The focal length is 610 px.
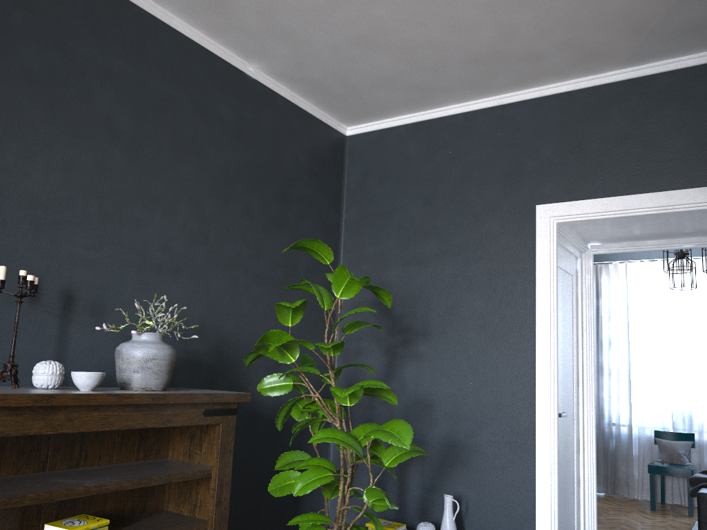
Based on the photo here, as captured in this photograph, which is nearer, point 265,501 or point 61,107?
point 61,107

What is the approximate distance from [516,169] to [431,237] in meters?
0.66

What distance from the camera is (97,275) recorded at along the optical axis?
8.69 feet

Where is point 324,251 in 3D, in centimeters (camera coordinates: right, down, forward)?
(-14, -11, 295)

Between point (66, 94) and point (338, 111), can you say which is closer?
point (66, 94)

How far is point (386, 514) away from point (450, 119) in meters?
2.51

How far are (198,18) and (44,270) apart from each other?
149 centimetres

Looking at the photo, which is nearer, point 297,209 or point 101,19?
point 101,19

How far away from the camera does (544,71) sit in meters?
3.43

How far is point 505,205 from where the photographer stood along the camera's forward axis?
3641 mm

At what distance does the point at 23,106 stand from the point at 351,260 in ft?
7.42

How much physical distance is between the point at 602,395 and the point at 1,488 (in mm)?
6884

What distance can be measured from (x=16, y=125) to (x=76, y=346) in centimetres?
91

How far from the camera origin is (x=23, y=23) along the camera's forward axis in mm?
2425

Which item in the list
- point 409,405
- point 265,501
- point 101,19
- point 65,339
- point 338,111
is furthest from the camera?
point 338,111

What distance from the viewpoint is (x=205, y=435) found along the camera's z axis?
2.76 metres

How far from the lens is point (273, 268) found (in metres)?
3.64

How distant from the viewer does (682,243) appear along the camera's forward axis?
393 centimetres

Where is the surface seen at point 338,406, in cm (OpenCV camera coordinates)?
(-7, 60, 279)

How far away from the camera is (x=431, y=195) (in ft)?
12.9

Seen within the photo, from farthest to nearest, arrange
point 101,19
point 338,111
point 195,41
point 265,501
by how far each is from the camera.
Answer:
point 338,111, point 265,501, point 195,41, point 101,19

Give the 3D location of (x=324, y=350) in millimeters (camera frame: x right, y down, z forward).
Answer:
(-136, 352, 2829)

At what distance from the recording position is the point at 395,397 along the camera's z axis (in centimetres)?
289
